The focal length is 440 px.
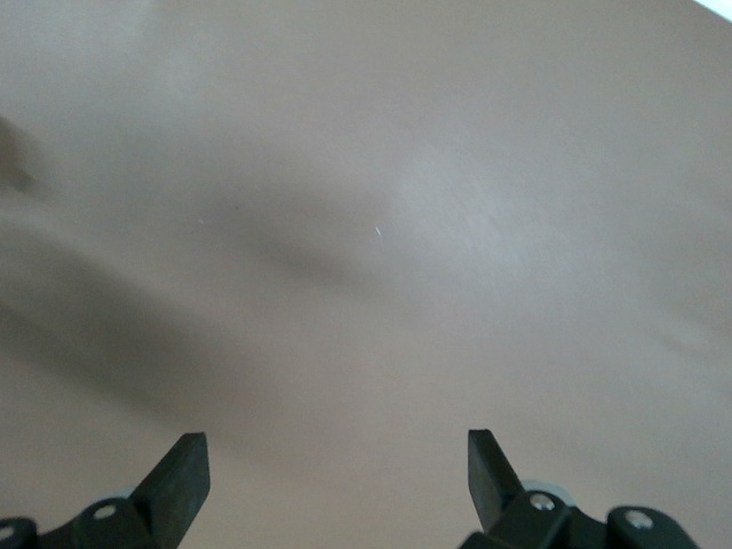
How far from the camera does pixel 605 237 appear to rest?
42.7 centimetres

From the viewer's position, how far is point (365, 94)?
1.349 ft

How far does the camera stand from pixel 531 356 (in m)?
0.45

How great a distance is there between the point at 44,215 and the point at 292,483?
378 millimetres

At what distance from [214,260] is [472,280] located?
0.26 meters

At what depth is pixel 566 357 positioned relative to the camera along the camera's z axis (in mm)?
449

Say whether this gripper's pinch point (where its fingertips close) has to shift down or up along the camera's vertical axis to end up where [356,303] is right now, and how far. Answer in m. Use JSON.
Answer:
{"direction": "up", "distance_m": 0.032}

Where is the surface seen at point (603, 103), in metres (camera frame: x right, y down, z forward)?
(0.217, -0.160, 0.406)

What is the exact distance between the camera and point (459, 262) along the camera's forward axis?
43.6cm

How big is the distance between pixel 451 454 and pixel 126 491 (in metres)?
0.36

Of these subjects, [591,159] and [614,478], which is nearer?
[591,159]

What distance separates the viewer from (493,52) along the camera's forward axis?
40.1 centimetres

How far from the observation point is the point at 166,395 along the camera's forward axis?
0.47 m

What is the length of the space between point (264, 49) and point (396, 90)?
0.13 meters

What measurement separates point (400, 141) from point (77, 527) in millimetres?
381

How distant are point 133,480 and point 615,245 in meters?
0.57

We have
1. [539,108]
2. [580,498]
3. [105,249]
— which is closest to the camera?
[539,108]

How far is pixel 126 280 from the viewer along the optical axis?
0.45 meters

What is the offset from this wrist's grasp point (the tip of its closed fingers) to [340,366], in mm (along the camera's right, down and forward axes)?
(-19, 33, 294)

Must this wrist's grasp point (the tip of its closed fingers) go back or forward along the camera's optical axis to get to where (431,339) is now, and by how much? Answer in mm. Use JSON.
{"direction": "forward", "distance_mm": 286}

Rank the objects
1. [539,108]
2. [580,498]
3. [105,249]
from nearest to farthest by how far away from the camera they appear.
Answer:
[539,108]
[105,249]
[580,498]

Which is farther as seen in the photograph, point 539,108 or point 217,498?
point 217,498

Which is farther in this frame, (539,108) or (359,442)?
(359,442)

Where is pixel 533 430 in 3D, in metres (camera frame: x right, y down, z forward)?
(0.173, 0.163, 0.464)

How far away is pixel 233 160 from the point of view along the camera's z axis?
42.5cm

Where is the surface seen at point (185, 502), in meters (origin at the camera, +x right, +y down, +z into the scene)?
(-0.054, 0.067, 0.130)

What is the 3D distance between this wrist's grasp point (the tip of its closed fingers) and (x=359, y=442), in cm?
32.9
